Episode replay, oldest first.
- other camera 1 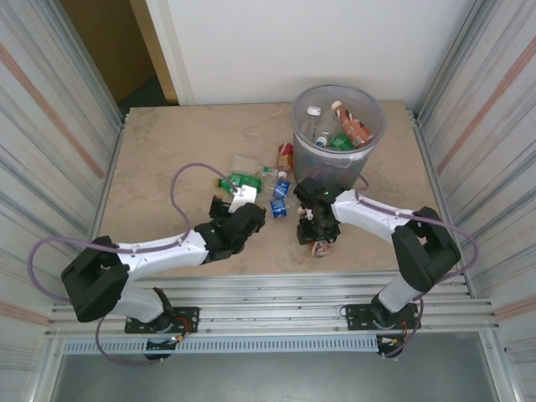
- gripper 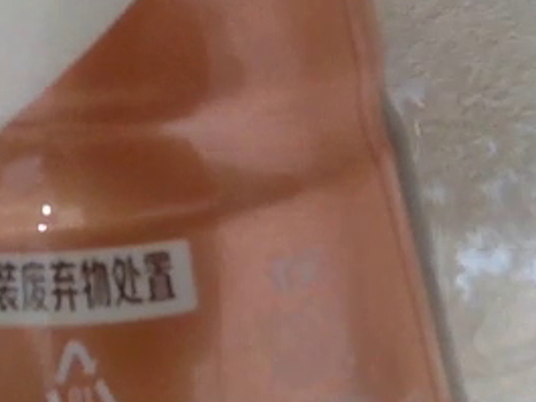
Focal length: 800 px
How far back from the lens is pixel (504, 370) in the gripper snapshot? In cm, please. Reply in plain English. 13.2 centimeters from the camera.
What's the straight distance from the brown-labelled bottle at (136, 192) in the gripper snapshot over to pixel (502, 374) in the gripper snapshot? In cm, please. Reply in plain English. Close to 9.3 centimeters.
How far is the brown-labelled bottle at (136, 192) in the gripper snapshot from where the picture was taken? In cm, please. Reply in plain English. The depth is 5.6 centimeters.
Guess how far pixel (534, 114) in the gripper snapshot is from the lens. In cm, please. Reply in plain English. Roughly 11.3 centimeters.
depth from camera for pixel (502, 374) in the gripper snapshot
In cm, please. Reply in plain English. Looks like 13.2 centimeters.
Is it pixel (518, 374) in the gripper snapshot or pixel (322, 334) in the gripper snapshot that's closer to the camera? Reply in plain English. Pixel (322, 334) in the gripper snapshot is nearer the lens.
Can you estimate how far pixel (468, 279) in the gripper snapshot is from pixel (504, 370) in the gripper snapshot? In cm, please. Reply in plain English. approx 1.8 centimeters
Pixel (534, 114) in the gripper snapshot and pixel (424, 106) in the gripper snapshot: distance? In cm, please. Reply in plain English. Around 1.5 centimeters, point to point.
